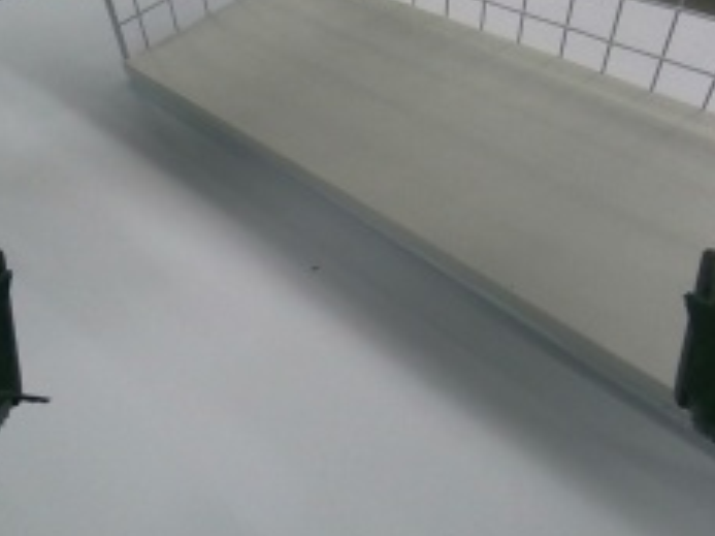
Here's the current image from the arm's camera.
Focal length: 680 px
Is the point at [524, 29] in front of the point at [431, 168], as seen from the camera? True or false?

false

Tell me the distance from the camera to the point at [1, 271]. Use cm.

8.0

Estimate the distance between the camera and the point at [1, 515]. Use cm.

23.4

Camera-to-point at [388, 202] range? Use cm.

30.6

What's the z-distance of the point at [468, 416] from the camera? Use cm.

25.5

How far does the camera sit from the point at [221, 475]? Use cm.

24.3

